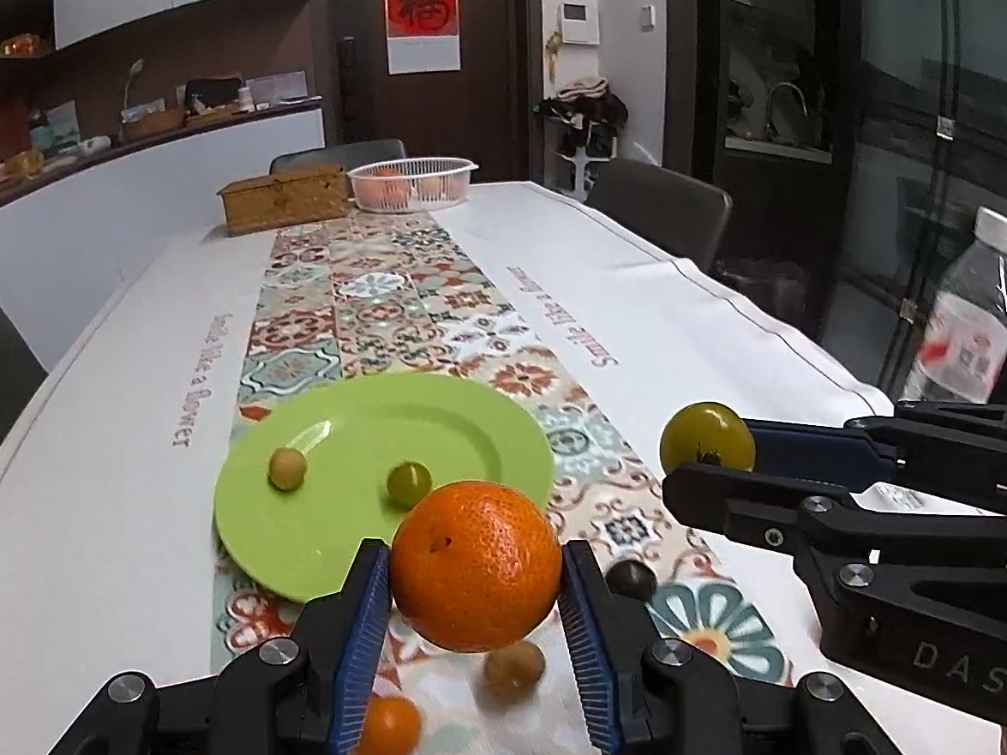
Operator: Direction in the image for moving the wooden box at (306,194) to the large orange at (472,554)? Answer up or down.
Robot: down
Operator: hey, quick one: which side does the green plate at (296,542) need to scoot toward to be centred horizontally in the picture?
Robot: right
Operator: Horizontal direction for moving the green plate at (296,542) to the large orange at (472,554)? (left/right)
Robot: right
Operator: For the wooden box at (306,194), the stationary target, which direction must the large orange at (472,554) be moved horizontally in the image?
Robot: left
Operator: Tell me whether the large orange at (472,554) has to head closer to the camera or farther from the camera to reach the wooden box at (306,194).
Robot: farther
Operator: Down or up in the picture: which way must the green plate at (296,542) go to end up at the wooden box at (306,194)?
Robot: up
